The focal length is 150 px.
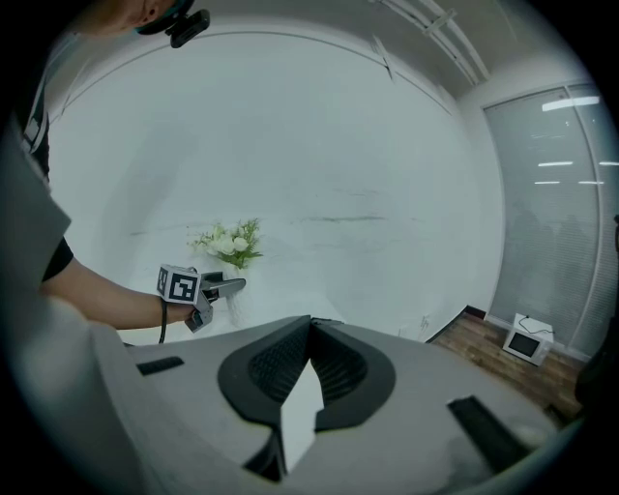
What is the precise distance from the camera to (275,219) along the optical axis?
1.575 ft

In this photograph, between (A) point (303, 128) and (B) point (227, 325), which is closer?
(B) point (227, 325)

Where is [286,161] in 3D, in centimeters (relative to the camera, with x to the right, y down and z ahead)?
(-8.2, -30.3, 47.8)

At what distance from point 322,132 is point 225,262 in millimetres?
611

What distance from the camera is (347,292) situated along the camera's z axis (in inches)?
22.98

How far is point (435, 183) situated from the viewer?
75.6 cm

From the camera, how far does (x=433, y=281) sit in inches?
31.93

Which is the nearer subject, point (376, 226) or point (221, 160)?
point (221, 160)

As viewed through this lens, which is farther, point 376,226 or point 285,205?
point 376,226

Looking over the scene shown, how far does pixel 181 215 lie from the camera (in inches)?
15.21

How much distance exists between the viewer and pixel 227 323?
42.7 cm

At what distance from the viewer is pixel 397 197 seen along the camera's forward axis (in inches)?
25.23

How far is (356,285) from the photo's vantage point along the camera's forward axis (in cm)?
59.5

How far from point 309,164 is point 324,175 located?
0.232 feet

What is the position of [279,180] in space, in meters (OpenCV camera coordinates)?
(-0.107, -0.229, 0.476)

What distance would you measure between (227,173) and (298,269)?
1.350ft

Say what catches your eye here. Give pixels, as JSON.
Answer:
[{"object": "flowers", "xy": [231, 242]}]

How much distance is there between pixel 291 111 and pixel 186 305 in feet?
2.425
